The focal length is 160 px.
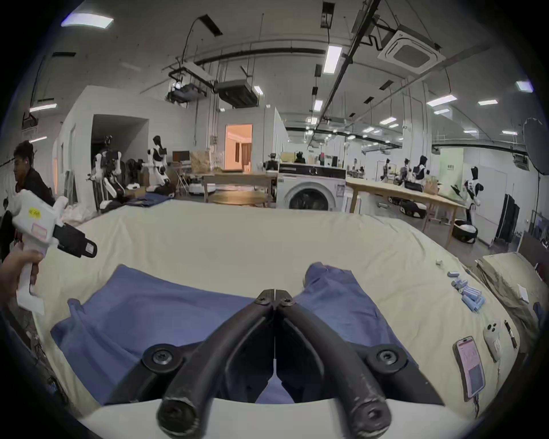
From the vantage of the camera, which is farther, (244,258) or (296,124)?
(296,124)

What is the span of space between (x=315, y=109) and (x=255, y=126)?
2.904 m

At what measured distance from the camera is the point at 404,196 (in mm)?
1181

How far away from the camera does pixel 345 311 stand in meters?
0.254

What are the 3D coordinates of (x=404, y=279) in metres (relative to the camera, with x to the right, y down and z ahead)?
(0.371, 0.170, 0.348)

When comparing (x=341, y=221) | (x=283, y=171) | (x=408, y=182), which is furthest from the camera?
(x=408, y=182)

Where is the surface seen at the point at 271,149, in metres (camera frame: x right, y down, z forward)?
(-0.112, -2.699, 5.881)

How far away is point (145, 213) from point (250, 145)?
6121 mm

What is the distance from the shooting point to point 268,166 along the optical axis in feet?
8.814

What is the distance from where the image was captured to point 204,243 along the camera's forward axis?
0.513m

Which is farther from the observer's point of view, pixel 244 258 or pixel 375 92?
pixel 375 92

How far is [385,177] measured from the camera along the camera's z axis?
16.941 feet

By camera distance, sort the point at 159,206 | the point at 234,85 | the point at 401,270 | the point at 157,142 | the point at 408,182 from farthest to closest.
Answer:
the point at 234,85, the point at 157,142, the point at 408,182, the point at 159,206, the point at 401,270

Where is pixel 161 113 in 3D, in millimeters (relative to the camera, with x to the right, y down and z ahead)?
(-3591, -3387, 3601)

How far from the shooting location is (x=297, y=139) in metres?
7.590

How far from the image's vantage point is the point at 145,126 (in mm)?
3296

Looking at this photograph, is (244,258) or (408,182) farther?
(408,182)

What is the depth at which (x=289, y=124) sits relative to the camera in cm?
750.2

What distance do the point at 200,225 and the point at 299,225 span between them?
0.435 metres

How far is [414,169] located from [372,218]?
147.84 inches

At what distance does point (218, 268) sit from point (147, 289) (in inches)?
7.52

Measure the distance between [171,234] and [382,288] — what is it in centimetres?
71.3

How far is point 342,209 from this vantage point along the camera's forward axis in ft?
4.500
